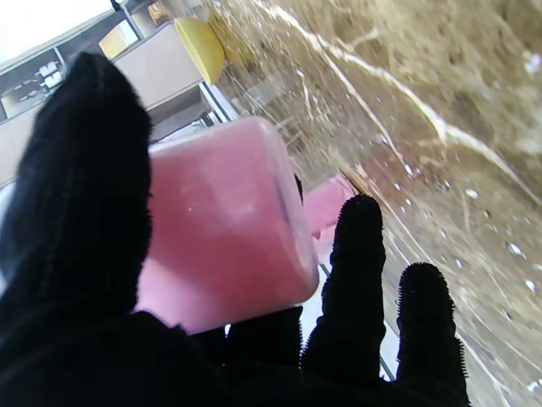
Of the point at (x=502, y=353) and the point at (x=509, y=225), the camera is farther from the point at (x=502, y=353).
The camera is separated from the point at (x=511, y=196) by 14 centimetres.
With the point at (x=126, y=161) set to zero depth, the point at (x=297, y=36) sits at 16 centimetres.
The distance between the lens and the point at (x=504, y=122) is 12 centimetres.
